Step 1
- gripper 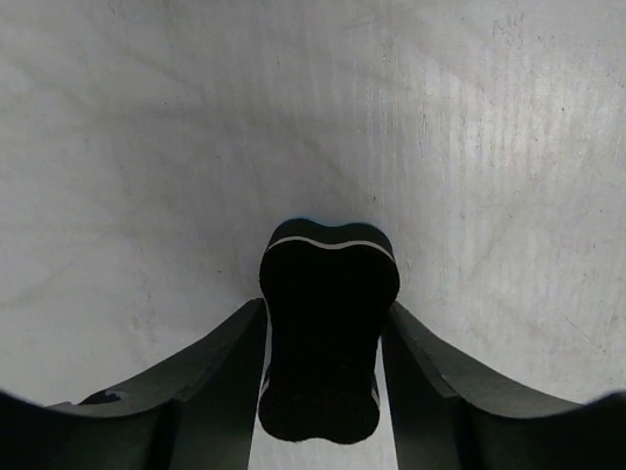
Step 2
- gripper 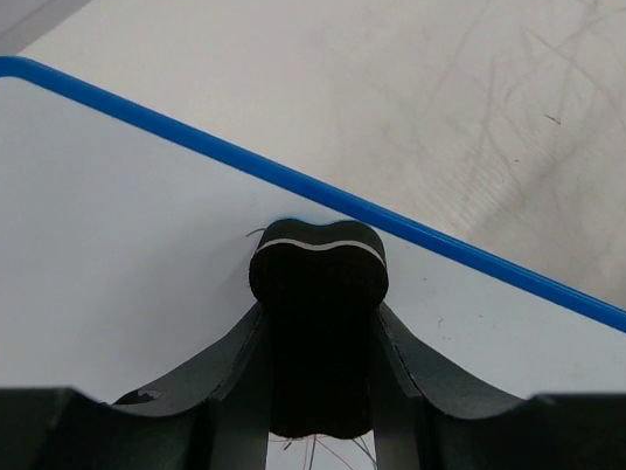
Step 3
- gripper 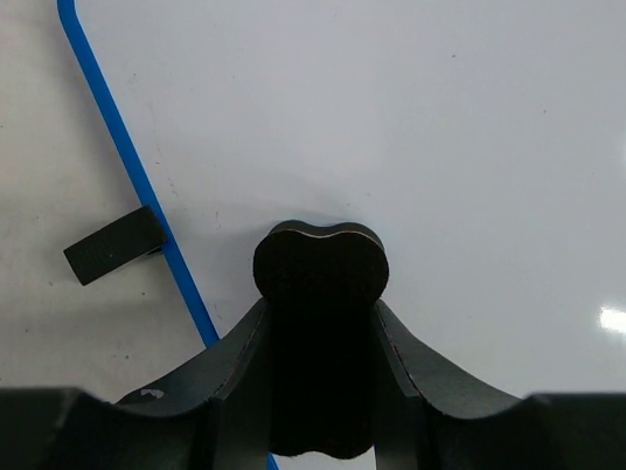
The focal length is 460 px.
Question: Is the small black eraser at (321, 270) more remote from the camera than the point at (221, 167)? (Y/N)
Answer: N

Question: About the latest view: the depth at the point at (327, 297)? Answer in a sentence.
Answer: The camera is separated from the point at (327, 297) by 127 millimeters.

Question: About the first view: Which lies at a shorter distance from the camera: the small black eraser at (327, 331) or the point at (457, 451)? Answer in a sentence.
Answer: For the small black eraser at (327, 331) versus the point at (457, 451), closer to the camera is the point at (457, 451).

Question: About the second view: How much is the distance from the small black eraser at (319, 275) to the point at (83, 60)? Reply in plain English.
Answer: Straight-line distance, the small black eraser at (319, 275) to the point at (83, 60): 278 millimeters.

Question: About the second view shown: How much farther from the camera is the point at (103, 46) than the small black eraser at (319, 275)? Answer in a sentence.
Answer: The front-to-back separation from the small black eraser at (319, 275) back to the point at (103, 46) is 195 millimeters.

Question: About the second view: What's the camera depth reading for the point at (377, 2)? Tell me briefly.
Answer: The point at (377, 2) sits 343 millimeters from the camera.

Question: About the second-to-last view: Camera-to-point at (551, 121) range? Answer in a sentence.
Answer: The point at (551, 121) appears at a camera distance of 330 millimeters.

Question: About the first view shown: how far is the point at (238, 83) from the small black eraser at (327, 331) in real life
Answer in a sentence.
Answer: As the crow flies, the small black eraser at (327, 331) to the point at (238, 83) is 75 millimeters.

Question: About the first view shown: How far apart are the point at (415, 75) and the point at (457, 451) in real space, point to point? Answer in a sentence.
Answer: Taking depth into account, the point at (415, 75) and the point at (457, 451) are 98 millimeters apart.

